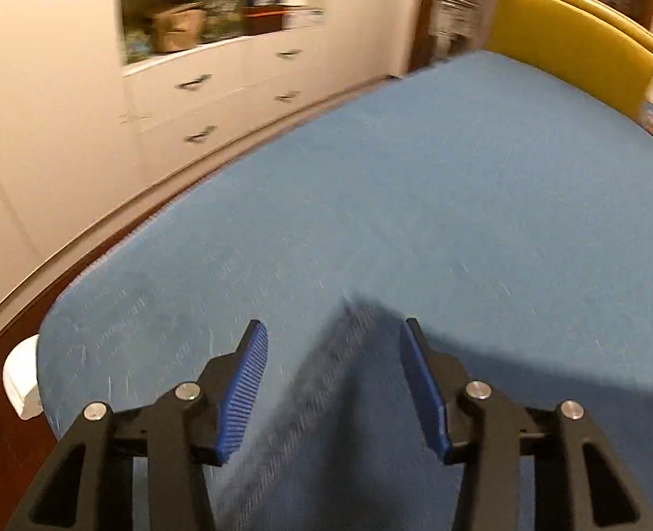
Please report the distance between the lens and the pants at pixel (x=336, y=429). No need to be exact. 170 mm
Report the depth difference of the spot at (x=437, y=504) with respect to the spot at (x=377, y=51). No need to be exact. -1679 mm
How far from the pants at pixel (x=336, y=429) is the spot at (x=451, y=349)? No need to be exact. 94 mm
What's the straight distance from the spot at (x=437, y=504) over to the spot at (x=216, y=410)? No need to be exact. 148 mm
